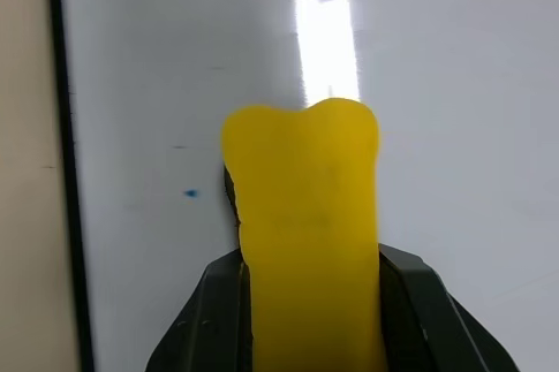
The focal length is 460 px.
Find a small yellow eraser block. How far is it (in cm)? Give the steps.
Pixel: (300, 166)
Endpoints: (250, 274), (378, 267)
Size in the image = sqrt((378 - 250)**2 + (274 - 267)**2) = 128 px
Physical size ~ 2.4 cm
Distance from the camera = focal length * physical size / size in the image = 460 * 2.4 / 128 = 8.6 cm
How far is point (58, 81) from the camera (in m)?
0.117
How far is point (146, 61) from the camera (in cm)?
11.7
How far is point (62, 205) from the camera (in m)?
0.117
